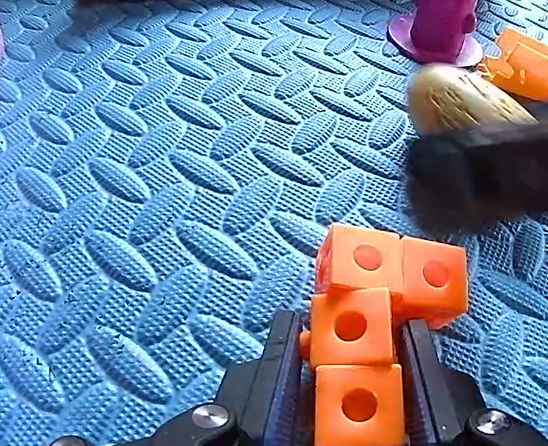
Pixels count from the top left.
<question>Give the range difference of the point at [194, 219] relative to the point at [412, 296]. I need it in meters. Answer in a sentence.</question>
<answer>The distance from the camera to the point at [194, 219] exceeds that to the point at [412, 296] by 0.041 m.</answer>
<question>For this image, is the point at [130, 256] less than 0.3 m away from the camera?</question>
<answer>yes</answer>
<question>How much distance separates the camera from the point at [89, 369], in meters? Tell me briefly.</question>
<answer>The scene depth at the point at [89, 369] is 0.121 m.</answer>
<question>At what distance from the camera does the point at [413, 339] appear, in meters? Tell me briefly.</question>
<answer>The depth of the point at [413, 339] is 0.103 m.</answer>
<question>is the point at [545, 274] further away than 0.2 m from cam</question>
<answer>no</answer>
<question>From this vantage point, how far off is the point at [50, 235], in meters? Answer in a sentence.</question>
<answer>Along the camera's viewing axis, the point at [50, 235] is 0.147 m out.</answer>
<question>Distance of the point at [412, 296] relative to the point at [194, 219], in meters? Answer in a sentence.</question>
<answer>Going straight from the point at [194, 219] to the point at [412, 296] covers 0.076 m.</answer>
